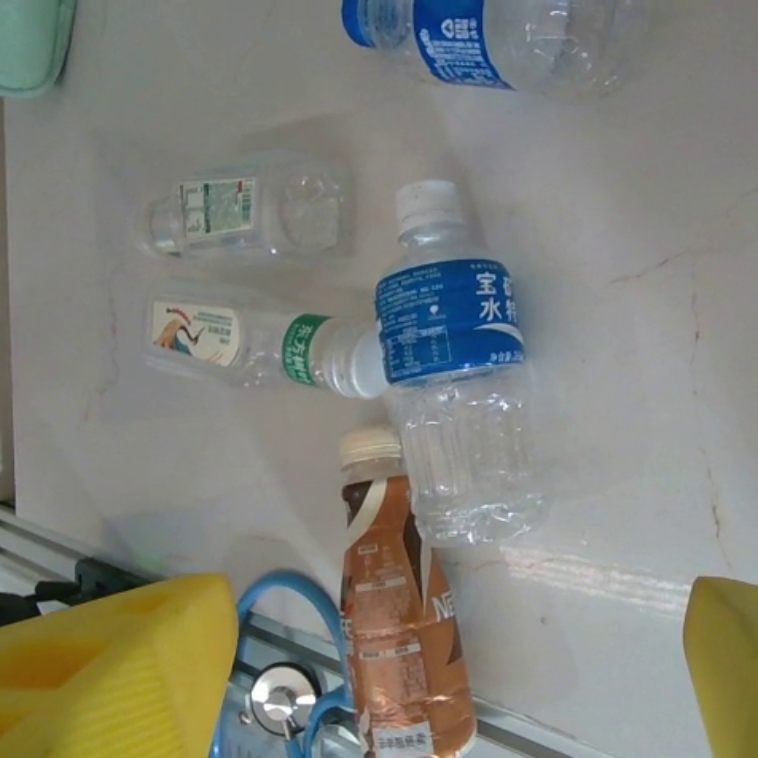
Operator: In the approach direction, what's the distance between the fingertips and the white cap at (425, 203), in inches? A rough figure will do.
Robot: 8
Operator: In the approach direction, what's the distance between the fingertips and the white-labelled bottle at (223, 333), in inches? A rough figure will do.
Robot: 10
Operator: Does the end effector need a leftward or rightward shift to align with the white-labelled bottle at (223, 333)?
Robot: left
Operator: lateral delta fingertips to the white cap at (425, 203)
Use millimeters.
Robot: 15 to the left
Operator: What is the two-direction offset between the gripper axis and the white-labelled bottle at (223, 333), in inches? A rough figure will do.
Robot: 5 to the left and 2 down
